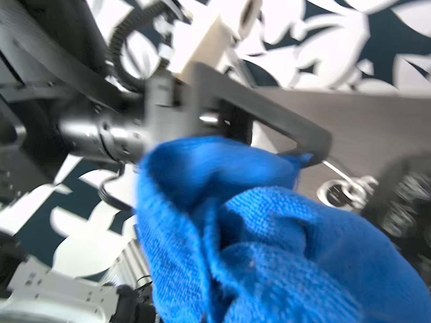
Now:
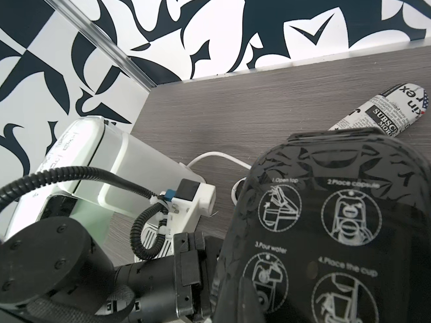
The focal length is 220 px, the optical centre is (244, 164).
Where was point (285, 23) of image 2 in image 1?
[400, 56]
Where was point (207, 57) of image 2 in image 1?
[314, 72]
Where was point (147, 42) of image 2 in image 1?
[264, 52]
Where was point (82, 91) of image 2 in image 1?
hidden
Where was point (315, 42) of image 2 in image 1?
[429, 79]
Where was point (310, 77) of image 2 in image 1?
[415, 109]
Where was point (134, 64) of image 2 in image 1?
[246, 66]
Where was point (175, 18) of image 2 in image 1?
[299, 39]
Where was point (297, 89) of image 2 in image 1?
[399, 117]
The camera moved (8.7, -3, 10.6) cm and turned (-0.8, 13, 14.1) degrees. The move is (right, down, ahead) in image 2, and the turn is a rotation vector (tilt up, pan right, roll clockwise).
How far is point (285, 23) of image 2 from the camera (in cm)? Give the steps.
Match in image 1: (400, 56)
Lens distortion: small, but non-square pixels can throw off triangulation
Depth ≈ 44.9 cm
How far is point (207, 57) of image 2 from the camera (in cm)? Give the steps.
Match in image 1: (314, 72)
Lens distortion: small, but non-square pixels can throw off triangulation
Depth ≈ 60.2 cm
